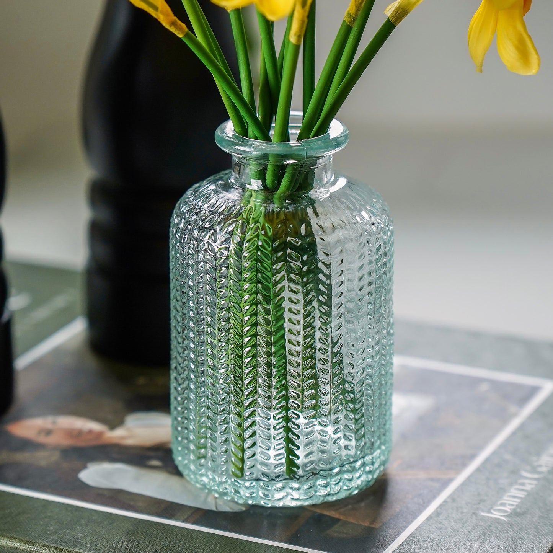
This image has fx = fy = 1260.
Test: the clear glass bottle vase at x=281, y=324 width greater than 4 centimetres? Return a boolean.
True
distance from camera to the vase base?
Maybe 36.1 centimetres.
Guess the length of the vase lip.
3.5 centimetres or so.
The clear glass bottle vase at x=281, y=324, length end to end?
11.0 centimetres or so.
